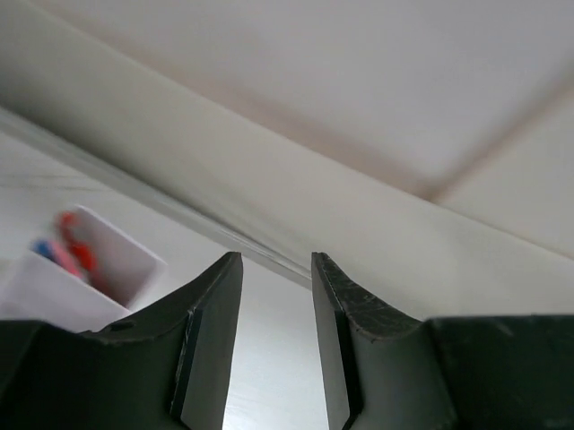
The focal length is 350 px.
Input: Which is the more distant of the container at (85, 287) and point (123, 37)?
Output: Point (123, 37) is the more distant one.
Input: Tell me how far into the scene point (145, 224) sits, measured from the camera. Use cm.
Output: The camera is 48.6 cm from point (145, 224).
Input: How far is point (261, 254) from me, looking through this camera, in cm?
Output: It's roughly 59.4 cm from the lens.
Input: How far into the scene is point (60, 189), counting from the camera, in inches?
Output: The camera is 17.2 in from point (60, 189).
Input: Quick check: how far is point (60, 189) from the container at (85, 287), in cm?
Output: Approximately 19.9 cm.
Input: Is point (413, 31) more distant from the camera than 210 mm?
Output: Yes
